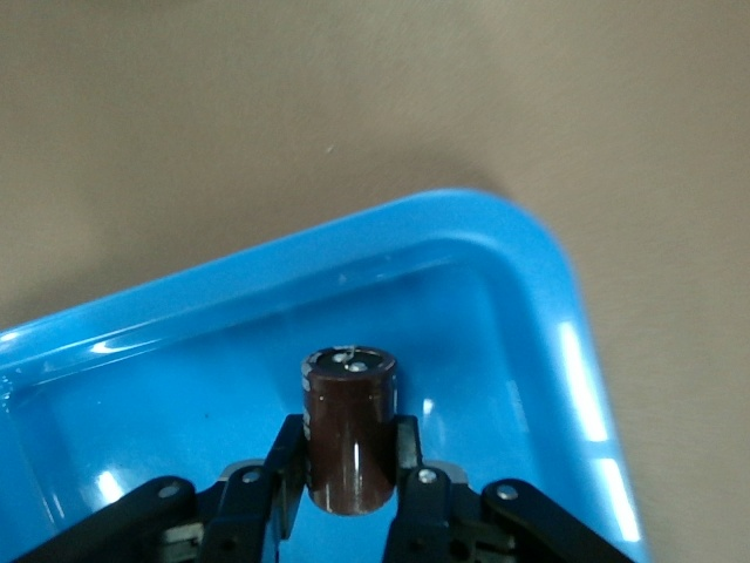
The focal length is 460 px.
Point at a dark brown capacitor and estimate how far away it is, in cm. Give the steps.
Location: (347, 380)
Edges: (349, 346), (349, 514)
Size in pixels = 514 - 346 = 168 px
True size ≈ 5.2 cm
Distance = focal length · true size / size in pixels = 460 · 5.2 / 168 = 14.2 cm
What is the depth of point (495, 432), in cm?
16.6
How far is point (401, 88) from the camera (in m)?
0.15
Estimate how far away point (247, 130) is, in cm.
16.6
